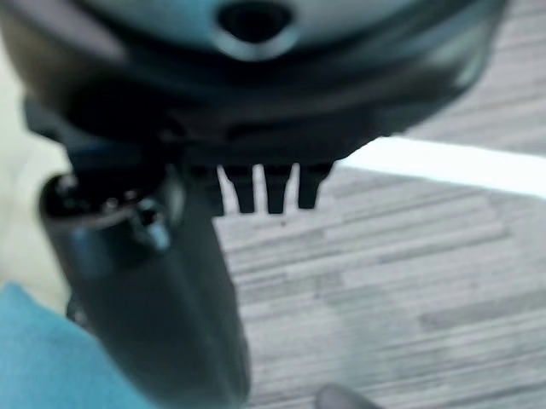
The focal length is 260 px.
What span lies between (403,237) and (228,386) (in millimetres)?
455

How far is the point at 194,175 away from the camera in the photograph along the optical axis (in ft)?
0.248

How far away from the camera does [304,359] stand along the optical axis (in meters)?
0.412

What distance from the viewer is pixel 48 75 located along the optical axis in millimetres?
48

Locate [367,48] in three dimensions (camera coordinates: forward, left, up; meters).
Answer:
(0.046, -0.017, 0.030)

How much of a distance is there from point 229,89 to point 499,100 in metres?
0.738

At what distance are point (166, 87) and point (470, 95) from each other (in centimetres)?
72.9

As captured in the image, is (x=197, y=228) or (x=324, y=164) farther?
(x=324, y=164)

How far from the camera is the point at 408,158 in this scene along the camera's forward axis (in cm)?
53.0

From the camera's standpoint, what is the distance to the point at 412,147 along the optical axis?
1.765 ft

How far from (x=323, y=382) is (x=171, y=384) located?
1.274ft

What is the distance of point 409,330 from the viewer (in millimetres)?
411

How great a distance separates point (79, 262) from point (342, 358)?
438 millimetres

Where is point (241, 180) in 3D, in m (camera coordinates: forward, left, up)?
(0.120, 0.015, 0.016)

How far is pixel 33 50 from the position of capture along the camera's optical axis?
1.76 inches

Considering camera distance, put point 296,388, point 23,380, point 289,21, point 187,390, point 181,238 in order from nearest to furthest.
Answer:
point 289,21
point 181,238
point 187,390
point 23,380
point 296,388

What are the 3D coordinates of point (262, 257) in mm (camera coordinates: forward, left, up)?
(491, 19, -85)

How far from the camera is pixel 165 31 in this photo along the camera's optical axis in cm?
4.3

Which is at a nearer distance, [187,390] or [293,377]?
[187,390]

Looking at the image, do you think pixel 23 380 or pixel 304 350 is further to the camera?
pixel 304 350

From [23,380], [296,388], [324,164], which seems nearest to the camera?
[324,164]

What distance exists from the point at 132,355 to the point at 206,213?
0.048m

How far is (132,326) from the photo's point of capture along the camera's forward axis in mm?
71
